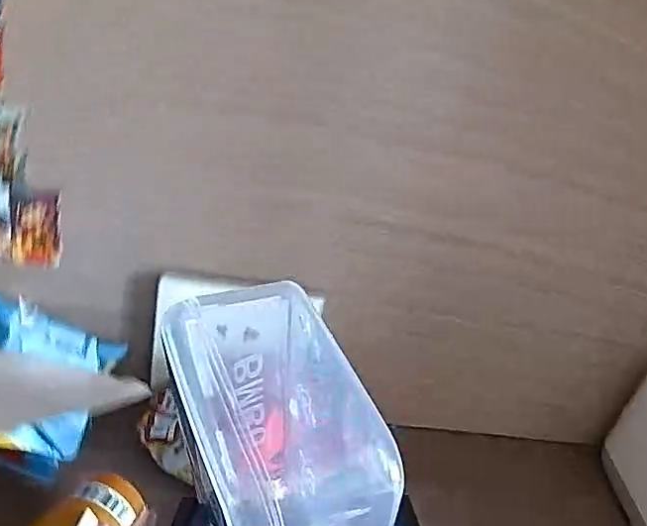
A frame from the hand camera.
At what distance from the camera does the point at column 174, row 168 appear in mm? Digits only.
283
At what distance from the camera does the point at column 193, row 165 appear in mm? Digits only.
283
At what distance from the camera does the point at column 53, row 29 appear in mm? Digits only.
244
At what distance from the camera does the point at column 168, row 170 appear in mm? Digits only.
283
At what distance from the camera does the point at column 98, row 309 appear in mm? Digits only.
312
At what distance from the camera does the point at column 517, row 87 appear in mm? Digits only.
276
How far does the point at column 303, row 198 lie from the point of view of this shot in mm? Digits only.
296
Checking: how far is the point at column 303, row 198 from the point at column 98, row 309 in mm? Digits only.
125
